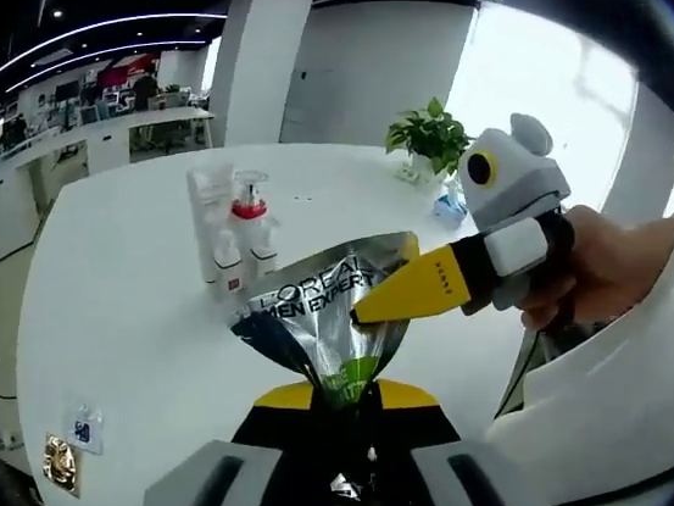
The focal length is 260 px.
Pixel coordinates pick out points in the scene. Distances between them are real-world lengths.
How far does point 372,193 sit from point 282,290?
2.370 feet

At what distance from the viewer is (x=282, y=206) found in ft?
1.924

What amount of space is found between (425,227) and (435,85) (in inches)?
85.39

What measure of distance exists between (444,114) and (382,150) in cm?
61.6

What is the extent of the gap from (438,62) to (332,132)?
5.078 ft

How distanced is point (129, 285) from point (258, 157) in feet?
2.328

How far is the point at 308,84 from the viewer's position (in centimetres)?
290.4

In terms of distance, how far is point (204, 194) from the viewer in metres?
0.243

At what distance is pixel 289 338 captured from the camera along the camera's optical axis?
4.02 inches

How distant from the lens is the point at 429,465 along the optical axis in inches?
1.80

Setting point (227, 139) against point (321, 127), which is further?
point (321, 127)

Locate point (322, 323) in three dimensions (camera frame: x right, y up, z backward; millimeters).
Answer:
(-6, -30, -105)

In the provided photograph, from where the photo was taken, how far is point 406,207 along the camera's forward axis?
76.4 cm

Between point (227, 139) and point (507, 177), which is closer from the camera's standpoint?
point (507, 177)

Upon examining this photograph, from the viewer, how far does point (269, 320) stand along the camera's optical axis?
0.106 m

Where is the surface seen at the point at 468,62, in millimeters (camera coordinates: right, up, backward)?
(1223, 1822, -1699)

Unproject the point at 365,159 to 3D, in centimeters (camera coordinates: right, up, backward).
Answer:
(13.5, 46.0, -119.8)

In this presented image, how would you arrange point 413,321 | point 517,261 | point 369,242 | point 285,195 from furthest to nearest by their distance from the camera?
point 285,195 > point 413,321 > point 369,242 > point 517,261

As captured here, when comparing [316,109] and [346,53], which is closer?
[346,53]

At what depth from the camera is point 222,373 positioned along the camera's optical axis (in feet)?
0.795

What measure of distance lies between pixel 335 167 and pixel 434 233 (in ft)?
1.575

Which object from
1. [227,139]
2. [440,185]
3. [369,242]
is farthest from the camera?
[227,139]

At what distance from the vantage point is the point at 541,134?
0.114 meters
